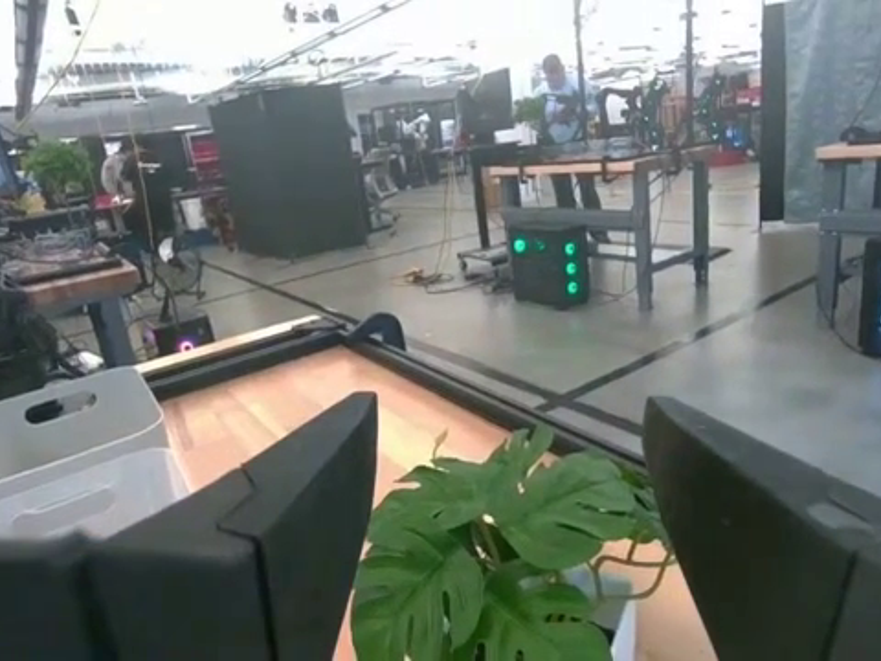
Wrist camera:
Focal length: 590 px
**Question:** to point at the white bin at [78, 470] how must the gripper move in left right and up down
In inches, please.
**Answer:** 10.3 inches to the left and 6.6 inches down

**Question:** The white bin at [78, 470] — how far ahead of the fingertips along the approach axis (inches)?
**Answer:** 9.3 inches

